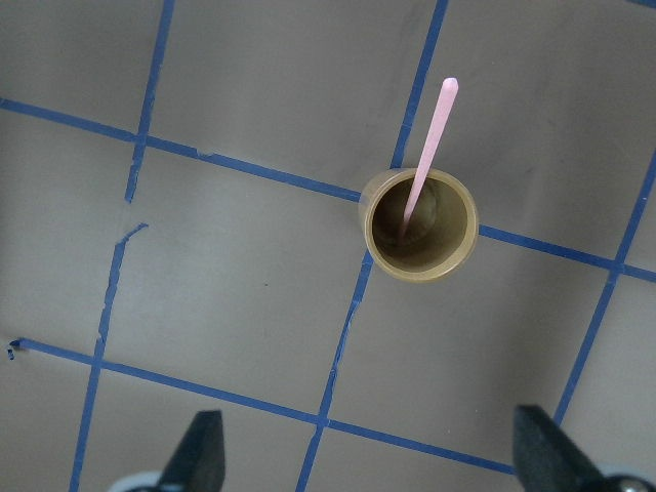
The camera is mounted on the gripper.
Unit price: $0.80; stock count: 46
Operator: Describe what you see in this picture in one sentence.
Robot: A tan cup with a pink stick leaning in it sits on a grey surface marked with a grid of blue tape, with dark gripper parts at the bottom edge.
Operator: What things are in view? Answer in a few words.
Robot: Cup, pink stick, blue tape, gripper fingers
Operator: Can you tell how far point (142, 296) is from the camera? Measure in m. Leave out the unit.
Robot: 0.488
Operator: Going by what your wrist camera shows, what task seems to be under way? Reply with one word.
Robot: Unclear
Operator: Is the holder at pixel (420, 231) at less than 0.69 metres from the camera?
Robot: yep
Operator: Length of the straight line joining point (383, 358) and the holder at pixel (420, 231)? Measure in m. Leave out the unit.
Robot: 0.139
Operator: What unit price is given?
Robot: The unit price is $0.80.
